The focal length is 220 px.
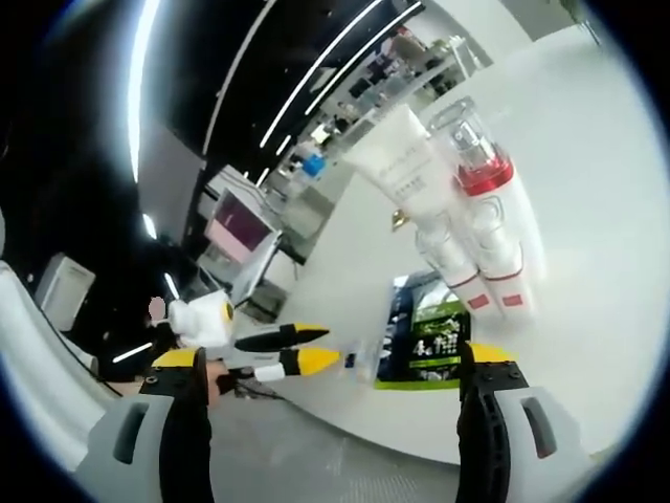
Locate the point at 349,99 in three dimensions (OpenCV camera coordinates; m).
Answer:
(0.346, -3.126, 3.746)

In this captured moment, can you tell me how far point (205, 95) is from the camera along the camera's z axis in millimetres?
2123

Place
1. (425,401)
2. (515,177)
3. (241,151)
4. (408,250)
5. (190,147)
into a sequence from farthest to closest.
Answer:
(241,151) → (190,147) → (408,250) → (425,401) → (515,177)

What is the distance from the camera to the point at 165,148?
19.01 inches

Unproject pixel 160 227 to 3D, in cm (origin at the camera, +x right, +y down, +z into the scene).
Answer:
(-82.7, -11.7, 83.3)

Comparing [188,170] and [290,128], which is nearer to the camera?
[188,170]

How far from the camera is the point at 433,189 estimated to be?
13.6 cm

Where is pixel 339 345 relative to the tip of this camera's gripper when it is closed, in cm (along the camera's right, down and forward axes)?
(0.1, 9.3, 20.4)

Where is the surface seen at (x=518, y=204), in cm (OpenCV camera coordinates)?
(11.6, -2.9, 10.0)

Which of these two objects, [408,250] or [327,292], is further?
[327,292]

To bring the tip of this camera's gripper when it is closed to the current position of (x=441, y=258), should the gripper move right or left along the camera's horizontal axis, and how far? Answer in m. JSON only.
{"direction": "right", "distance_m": 0.057}

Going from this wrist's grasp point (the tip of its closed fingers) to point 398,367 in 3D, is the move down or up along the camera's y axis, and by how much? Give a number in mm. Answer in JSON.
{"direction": "down", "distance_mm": 72}

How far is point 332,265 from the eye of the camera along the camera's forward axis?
56.5cm

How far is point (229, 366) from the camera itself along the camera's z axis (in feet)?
0.695

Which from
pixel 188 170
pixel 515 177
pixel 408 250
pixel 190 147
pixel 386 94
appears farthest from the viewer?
pixel 386 94

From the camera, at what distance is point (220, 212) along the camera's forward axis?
740 millimetres

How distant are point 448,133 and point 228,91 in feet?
13.094

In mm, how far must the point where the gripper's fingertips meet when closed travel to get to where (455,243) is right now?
88

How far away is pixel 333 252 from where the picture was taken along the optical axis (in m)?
0.625

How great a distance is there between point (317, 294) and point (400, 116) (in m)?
0.459

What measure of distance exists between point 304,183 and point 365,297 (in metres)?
3.170

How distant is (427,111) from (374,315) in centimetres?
93.5

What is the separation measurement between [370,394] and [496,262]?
20.6 cm

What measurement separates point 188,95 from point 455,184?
329.8cm

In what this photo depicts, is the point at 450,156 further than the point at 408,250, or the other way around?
the point at 408,250

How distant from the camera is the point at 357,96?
145.04 inches

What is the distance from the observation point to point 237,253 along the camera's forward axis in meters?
0.873
